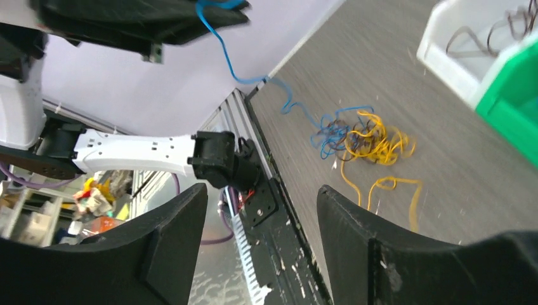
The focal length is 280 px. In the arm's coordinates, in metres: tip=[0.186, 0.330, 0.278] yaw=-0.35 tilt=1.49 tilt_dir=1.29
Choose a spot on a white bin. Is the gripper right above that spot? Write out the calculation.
White bin: at (467, 73)
Where the gripper would land: (414, 266)
Error right in the picture: about 0.130 m
Error up in the picture: about 0.183 m
Picture right, in the arm's axes = (cos(yaw), sin(yaw)) = (cos(-0.35), sin(-0.35)) = (0.939, -0.343)
Picture up, in the arm's axes = (-sin(yaw), cos(yaw)) = (0.343, 0.939)
Move = error right * picture right + error up * picture up = 0.130 * (0.939, -0.343) + 0.183 * (0.343, 0.939) = (0.185, 0.127) m
New position = tip + move = (0.186, 0.330) + (0.185, 0.127) = (0.371, 0.457) m
Length of the move = sqrt(0.185^2 + 0.127^2) = 0.224 m
Lined up (within 0.02 m)? 0.224 >= 0.02, so no
